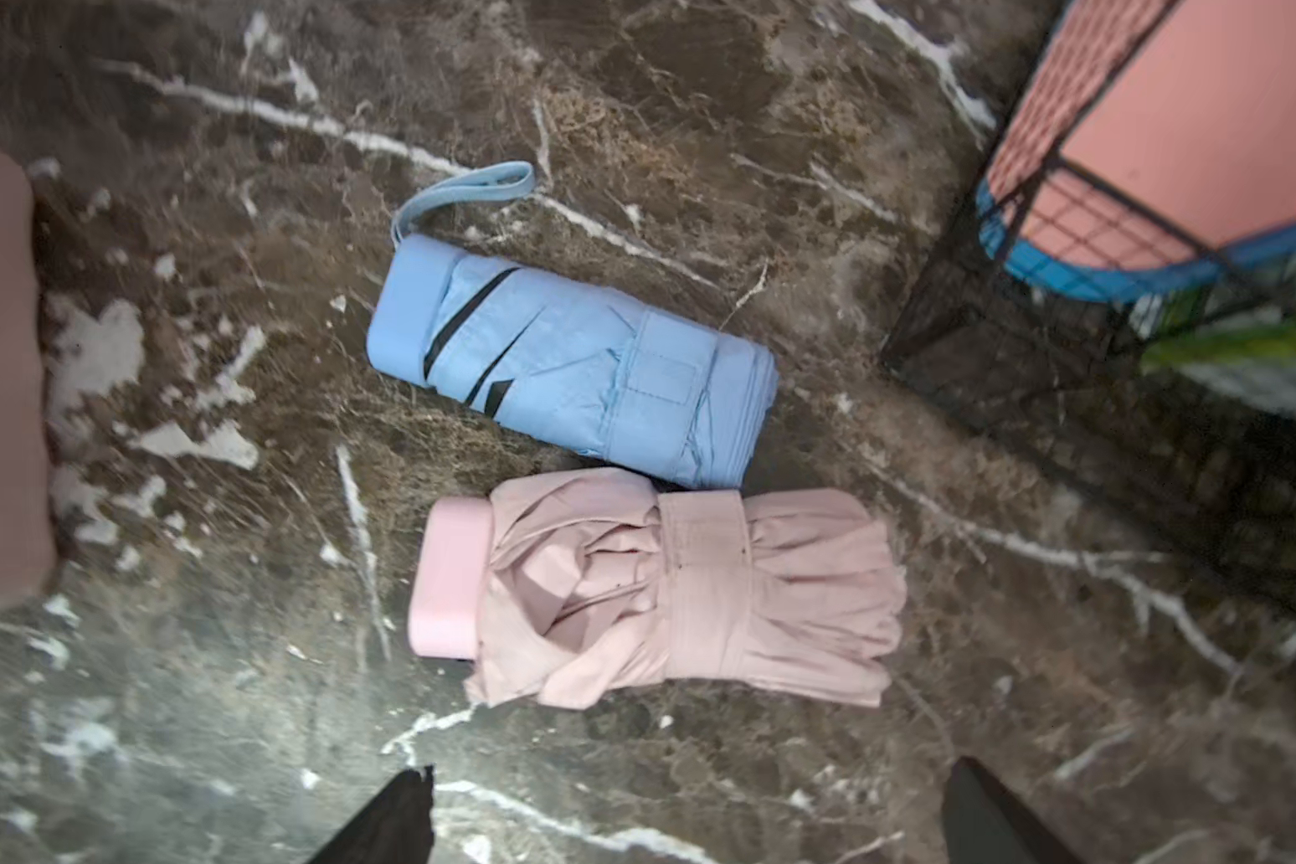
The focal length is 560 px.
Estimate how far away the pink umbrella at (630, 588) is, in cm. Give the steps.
Real span ≈ 17.4 cm
Edge pixels: (414, 588), (905, 588)
Apparent span = 905 − 414 = 491 px
Depth = focal length × real span / apparent span = 560 × 17.4 / 491 = 19.8 cm
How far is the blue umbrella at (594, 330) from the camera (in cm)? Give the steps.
Real span ≈ 15.7 cm
Edge pixels: (395, 241), (768, 409)
Apparent span = √((768 − 395)² + (409 − 241)²) = 409 px
Depth = focal length × real span / apparent span = 560 × 15.7 / 409 = 21.5 cm
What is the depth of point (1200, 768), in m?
0.263
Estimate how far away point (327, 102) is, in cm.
24.7
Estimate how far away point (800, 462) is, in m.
0.255
